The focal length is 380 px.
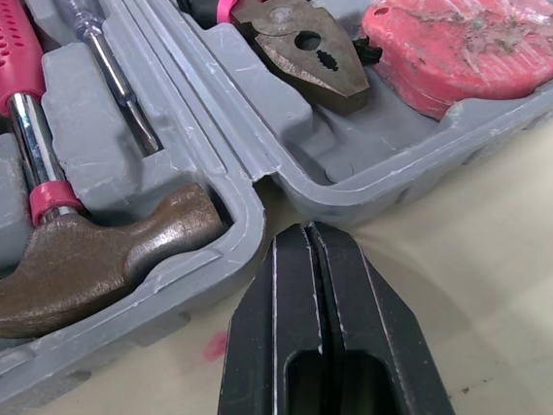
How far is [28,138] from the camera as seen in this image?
0.353 feet

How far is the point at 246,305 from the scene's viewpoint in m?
0.069

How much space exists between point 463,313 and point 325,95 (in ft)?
0.236

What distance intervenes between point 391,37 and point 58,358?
120mm

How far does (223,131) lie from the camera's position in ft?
0.335

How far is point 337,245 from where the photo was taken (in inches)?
3.29

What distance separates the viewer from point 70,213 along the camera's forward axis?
3.63 inches

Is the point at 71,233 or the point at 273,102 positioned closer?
the point at 71,233

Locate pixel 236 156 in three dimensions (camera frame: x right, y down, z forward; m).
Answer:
(-0.010, -0.013, 0.097)

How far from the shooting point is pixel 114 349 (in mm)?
79

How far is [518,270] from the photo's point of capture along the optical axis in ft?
0.347

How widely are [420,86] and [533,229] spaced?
54 millimetres

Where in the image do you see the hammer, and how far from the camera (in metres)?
[96,261], 0.084 metres

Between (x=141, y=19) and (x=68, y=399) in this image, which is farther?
(x=141, y=19)

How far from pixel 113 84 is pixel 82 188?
0.139ft

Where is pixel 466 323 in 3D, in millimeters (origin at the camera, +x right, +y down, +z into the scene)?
(50, 31, 100)

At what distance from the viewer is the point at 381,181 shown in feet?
0.295

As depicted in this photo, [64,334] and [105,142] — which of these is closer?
[64,334]
